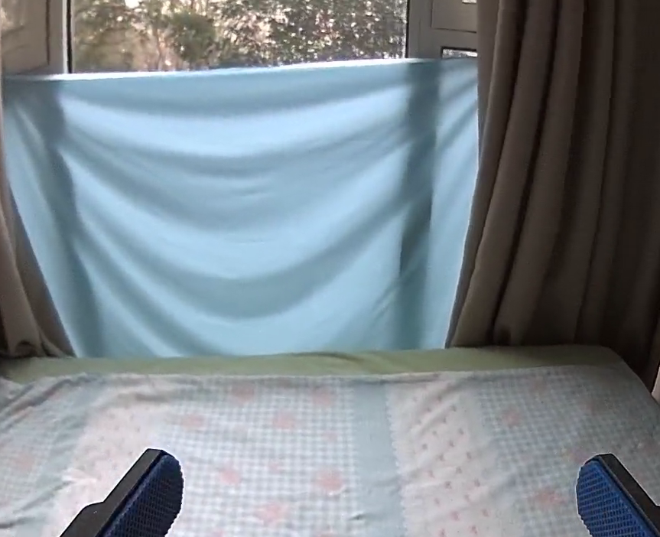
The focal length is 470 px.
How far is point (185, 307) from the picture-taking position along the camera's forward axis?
4.054 feet

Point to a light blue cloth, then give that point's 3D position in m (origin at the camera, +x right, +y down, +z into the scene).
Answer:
(245,206), at (-0.207, -0.151, 1.133)

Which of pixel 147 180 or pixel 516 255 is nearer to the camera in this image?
pixel 516 255

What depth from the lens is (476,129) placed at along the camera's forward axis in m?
1.058

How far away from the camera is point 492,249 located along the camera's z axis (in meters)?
0.964

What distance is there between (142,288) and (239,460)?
64.1 cm

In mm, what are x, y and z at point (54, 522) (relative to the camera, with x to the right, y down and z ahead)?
(-480, 402, 610)

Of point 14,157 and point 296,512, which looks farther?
point 14,157

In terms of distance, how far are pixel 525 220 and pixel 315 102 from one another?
0.534 metres

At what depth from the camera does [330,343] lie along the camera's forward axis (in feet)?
4.205

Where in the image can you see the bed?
(304, 505)

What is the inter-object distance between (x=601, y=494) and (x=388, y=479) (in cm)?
68.3

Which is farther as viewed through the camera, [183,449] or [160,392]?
[160,392]

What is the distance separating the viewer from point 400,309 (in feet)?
4.105

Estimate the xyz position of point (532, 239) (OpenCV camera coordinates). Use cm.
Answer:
(42.7, -6.8, 93.9)

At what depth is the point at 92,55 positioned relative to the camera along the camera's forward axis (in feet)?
3.303

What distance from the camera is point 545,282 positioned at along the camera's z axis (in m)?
1.008

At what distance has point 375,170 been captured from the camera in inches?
43.35

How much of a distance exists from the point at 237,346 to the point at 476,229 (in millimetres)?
714
